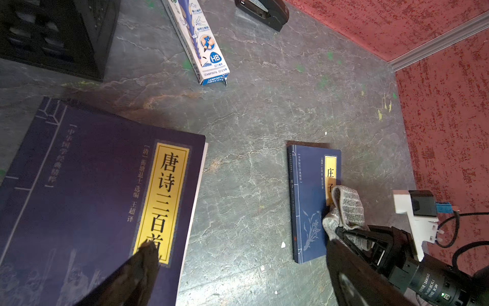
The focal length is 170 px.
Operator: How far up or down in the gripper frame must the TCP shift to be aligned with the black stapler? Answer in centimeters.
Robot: 16.3 up
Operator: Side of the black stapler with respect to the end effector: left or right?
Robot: right
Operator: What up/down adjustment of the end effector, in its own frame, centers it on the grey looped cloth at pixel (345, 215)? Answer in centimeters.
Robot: 15.3 down
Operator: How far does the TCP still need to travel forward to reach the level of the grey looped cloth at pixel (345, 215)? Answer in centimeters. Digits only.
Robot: 17.2
